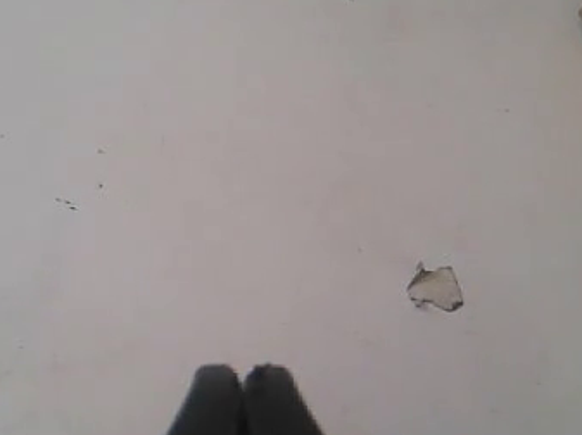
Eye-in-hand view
From where the picture was taken, point column 56, row 365 is about 27 centimeters away.
The distance from point column 56, row 365 to point column 272, row 292 is 8 centimeters.
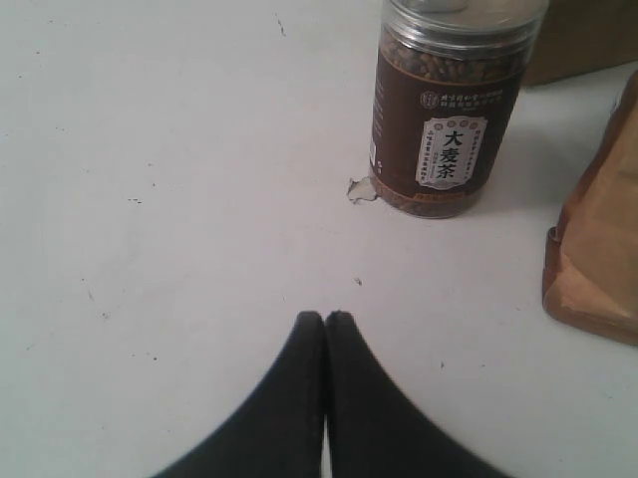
From where the picture was taken, point column 586, row 68 is about 37 centimeters away.
The distance from point column 31, row 297 to point column 251, row 239 is 12 centimeters.
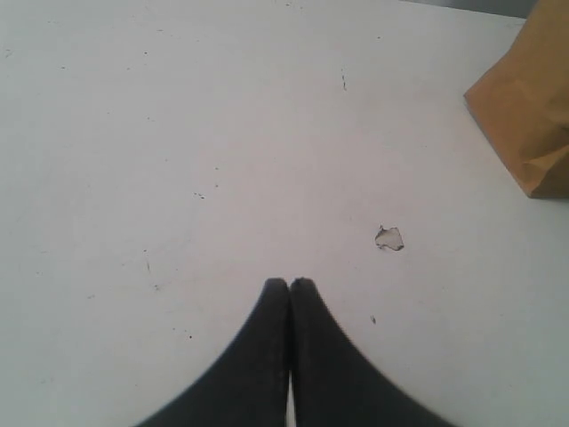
From where the picture was taken, point column 124, row 297 is about 26 centimeters away.
The distance from point column 114, row 60 to point column 246, row 129 is 16 centimeters.
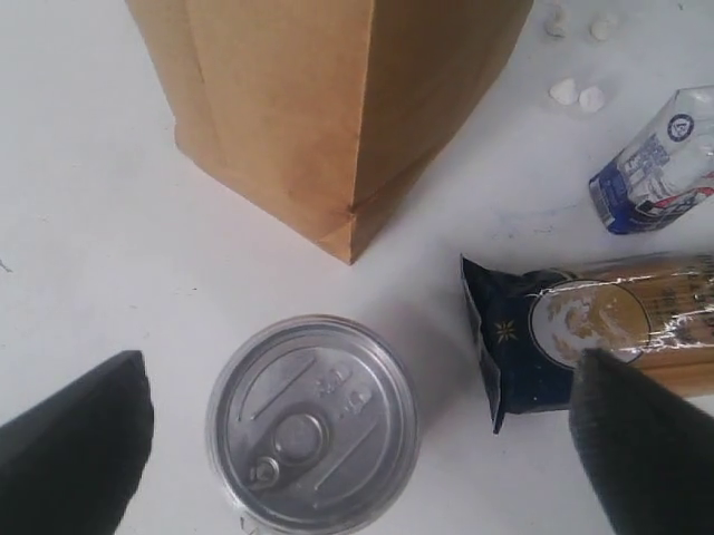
From where the picture was taken, point column 369, row 509 is about 19 centimeters away.
The distance from point column 291, row 475 to point column 638, row 147 is 26 centimeters.
